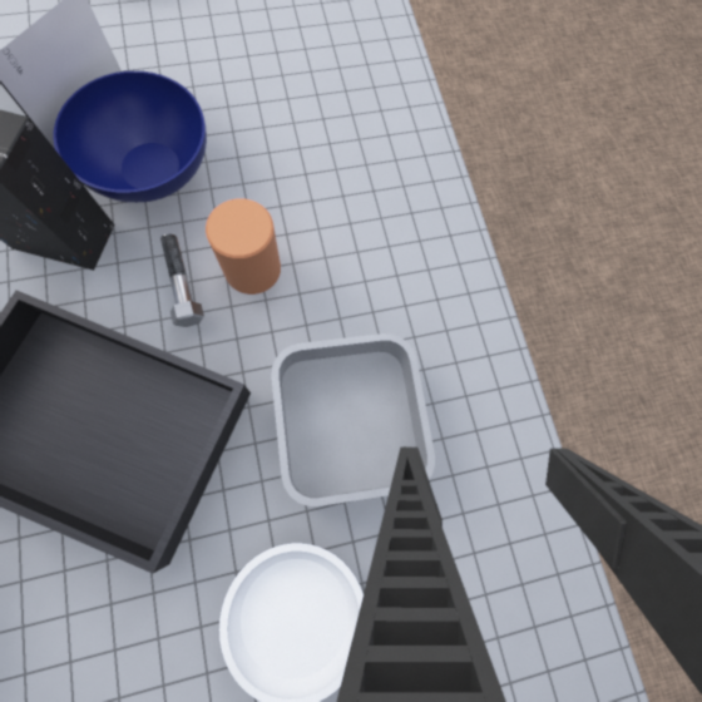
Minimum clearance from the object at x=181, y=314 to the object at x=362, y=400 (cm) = 6
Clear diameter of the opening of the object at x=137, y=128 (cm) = 10
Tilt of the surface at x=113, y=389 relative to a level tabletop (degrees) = 0
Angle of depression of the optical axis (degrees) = 74
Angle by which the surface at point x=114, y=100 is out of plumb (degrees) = 27
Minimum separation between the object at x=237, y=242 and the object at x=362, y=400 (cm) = 5
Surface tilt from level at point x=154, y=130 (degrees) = 35
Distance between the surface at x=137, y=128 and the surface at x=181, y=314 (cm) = 16
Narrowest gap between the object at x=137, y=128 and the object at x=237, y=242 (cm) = 5
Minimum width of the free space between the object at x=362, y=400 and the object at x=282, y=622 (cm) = 2
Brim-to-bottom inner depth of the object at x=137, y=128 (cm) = 4
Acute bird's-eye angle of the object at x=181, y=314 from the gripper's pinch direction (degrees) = 72
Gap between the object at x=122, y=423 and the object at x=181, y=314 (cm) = 2
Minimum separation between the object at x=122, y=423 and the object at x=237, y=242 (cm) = 6
